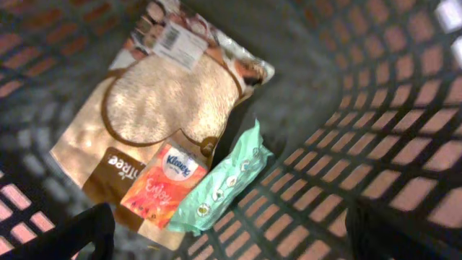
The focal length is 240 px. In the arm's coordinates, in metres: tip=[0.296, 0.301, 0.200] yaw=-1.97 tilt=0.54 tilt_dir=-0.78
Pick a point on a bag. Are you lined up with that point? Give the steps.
Bag: at (167, 108)
Going straight down, the gripper lands at: (200, 170)
Offset right in the image ≈ -0.034 m
Offset up in the image ≈ 0.063 m
Image right, in the arm's axes = (cos(yaw), sin(yaw)) = (cos(-1.97), sin(-1.97)) = (-0.389, -0.921)
Image up, in the arm's axes = (-sin(yaw), cos(yaw)) = (0.921, -0.389)
Move = offset right × image right + offset up × image up = -0.034 × (-0.389, -0.921) + 0.063 × (0.921, -0.389) = (0.071, 0.007) m
New position = tip + move = (0.296, 0.301) + (0.071, 0.007) = (0.367, 0.308) m
Distance to move = √(0.071² + 0.007²) = 0.071 m
Lined up (within 0.02 m)? 0.071 ≥ 0.02, so no
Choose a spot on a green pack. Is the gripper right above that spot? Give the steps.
Green pack: at (227, 181)
Going straight down, the gripper lands at: (200, 170)
Offset right in the image ≈ 0.025 m
Offset up in the image ≈ -0.009 m
Image right, in the arm's axes = (cos(yaw), sin(yaw)) = (cos(-1.97), sin(-1.97)) = (-0.389, -0.921)
Image up, in the arm's axes = (-sin(yaw), cos(yaw)) = (0.921, -0.389)
Move = offset right × image right + offset up × image up = 0.025 × (-0.389, -0.921) + (-0.009) × (0.921, -0.389) = (-0.018, -0.020) m
New position = tip + move = (0.296, 0.301) + (-0.018, -0.020) = (0.278, 0.281) m
Distance to move = √((-0.018)² + (-0.020)²) = 0.027 m
Lined up (within 0.02 m)? 0.027 ≥ 0.02, so no
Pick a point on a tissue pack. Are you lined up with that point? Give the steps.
Tissue pack: at (162, 183)
Going straight down, the gripper lands at: (200, 170)
Offset right in the image ≈ -0.034 m
Offset up in the image ≈ -0.011 m
Image right, in the arm's axes = (cos(yaw), sin(yaw)) = (cos(-1.97), sin(-1.97)) = (-0.389, -0.921)
Image up, in the arm's axes = (-sin(yaw), cos(yaw)) = (0.921, -0.389)
Move = offset right × image right + offset up × image up = -0.034 × (-0.389, -0.921) + (-0.011) × (0.921, -0.389) = (0.003, 0.036) m
New position = tip + move = (0.296, 0.301) + (0.003, 0.036) = (0.299, 0.337) m
Distance to move = √(0.003² + 0.036²) = 0.036 m
Lined up (within 0.02 m)? 0.036 ≥ 0.02, so no
